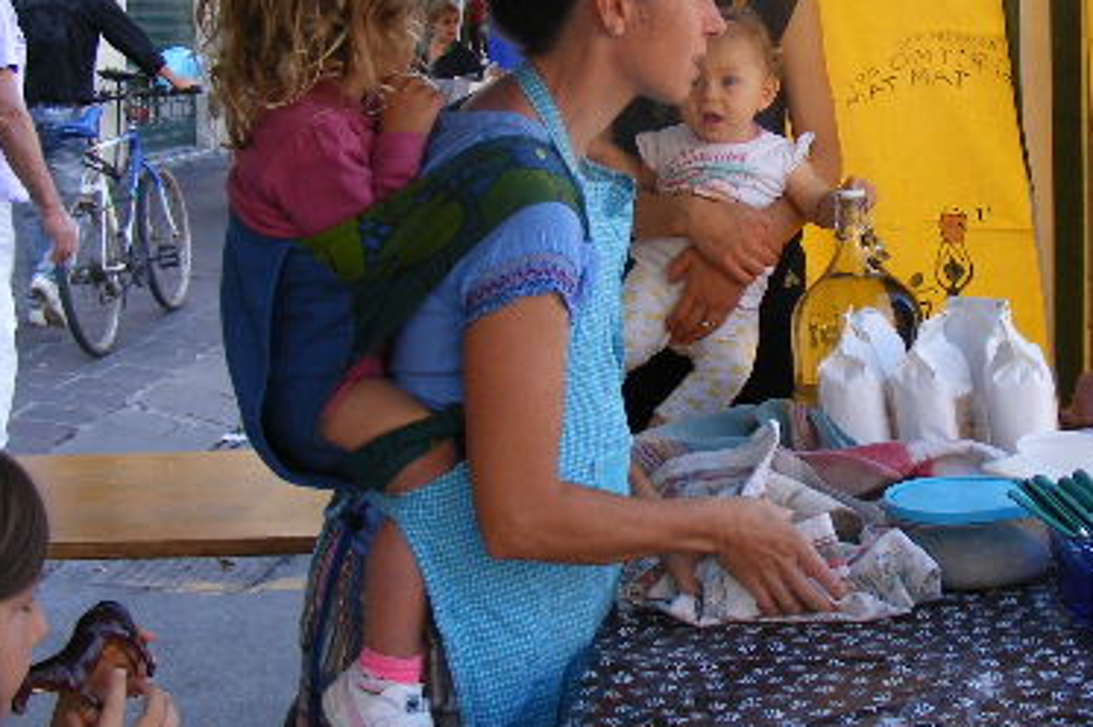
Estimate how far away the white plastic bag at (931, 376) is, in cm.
253.9
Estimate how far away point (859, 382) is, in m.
2.541
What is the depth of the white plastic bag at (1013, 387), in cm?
251.2
